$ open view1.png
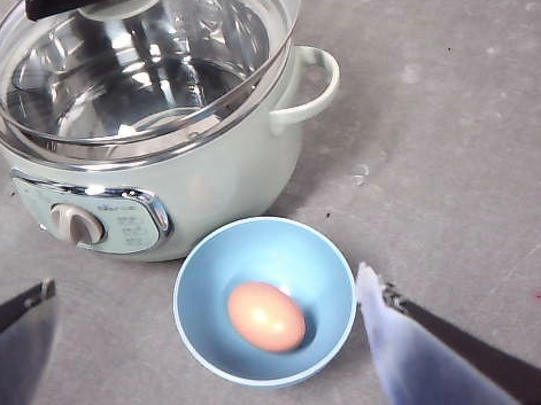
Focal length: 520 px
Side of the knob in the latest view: left.
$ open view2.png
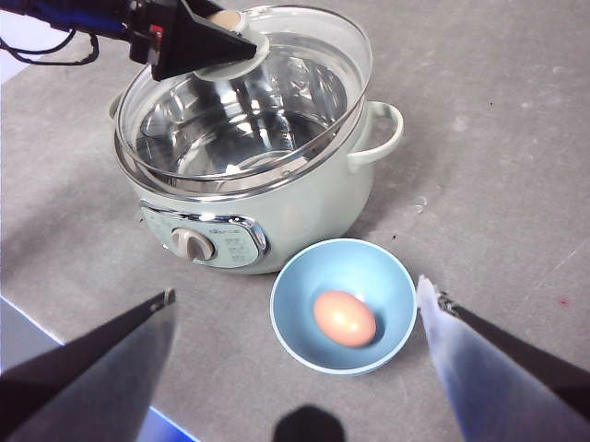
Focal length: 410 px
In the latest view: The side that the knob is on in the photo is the left.
